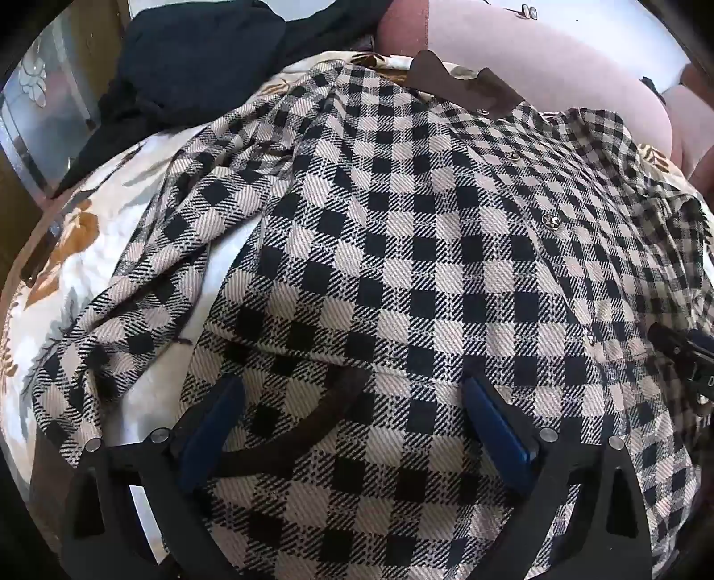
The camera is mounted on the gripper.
Operator: What distance separates pixel (354, 369) from the camera?
A) 10.9 cm B) 20.3 cm C) 3.1 cm D) 5.8 cm
Robot: A)
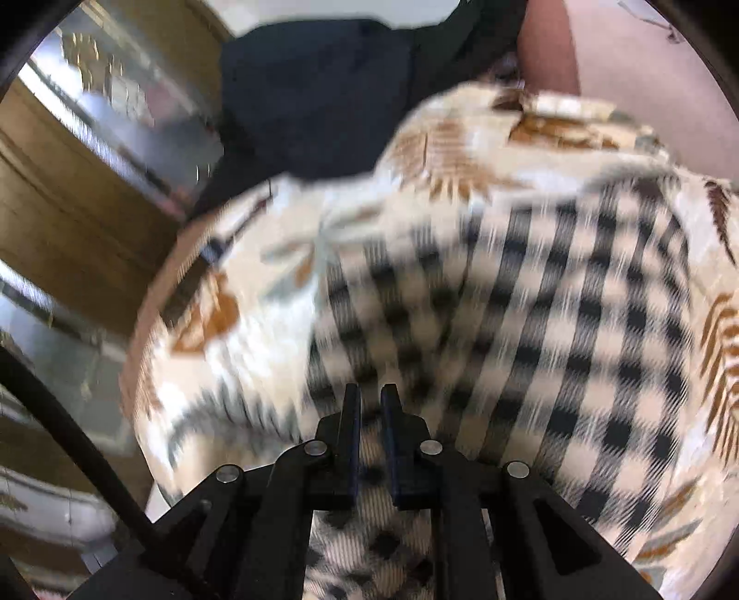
Operator: What distance separates pixel (403, 221) from the camera?
A) 25.5 cm B) 12.7 cm C) 51.3 cm
Robot: A)
